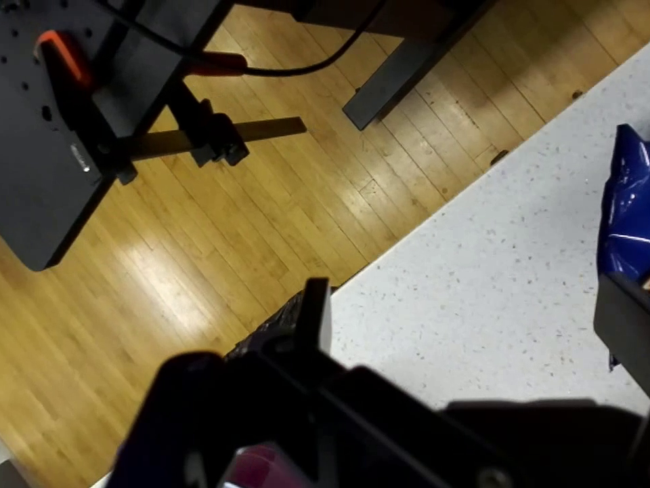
I want to know how far the spot at <193, 219> is from the camera. Report lengths in m. 1.67 m
In terms of distance to the camera, which is greater: the spot at <55, 193> or the speckled white counter at <474, 299>? the spot at <55, 193>
What is the depth value of the spot at <228, 82> in m? 1.44 m
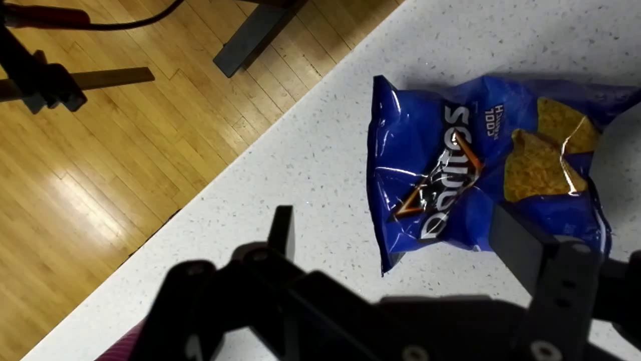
I want to know how far the speckled white counter at <330, 190> is from the camera. Report lengths in m. 0.28 m
In terms of distance to the camera, which is greater: the spot at <619, 227> or the spot at <70, 183>? the spot at <70, 183>
What is the depth value of the spot at <604, 83> in m? 0.22 m
